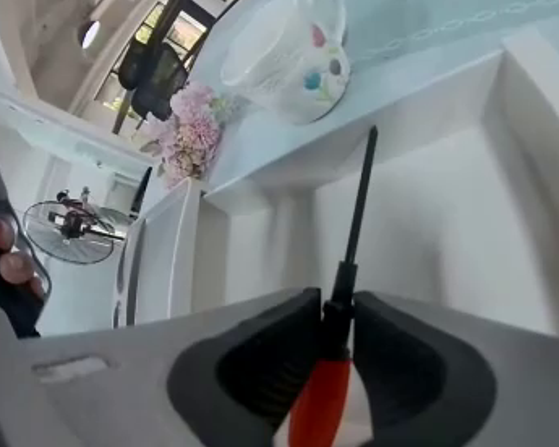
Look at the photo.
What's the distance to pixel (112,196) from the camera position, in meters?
I'd estimate 4.358 meters.

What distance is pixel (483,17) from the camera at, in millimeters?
Close to 96 millimeters.

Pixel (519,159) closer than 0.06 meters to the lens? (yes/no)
no

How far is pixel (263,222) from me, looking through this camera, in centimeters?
22.0 centimeters from the camera.

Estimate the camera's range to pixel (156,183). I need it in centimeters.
Approximately 64.7 centimeters.

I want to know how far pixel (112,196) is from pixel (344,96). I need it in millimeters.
Looks like 5262 millimeters.

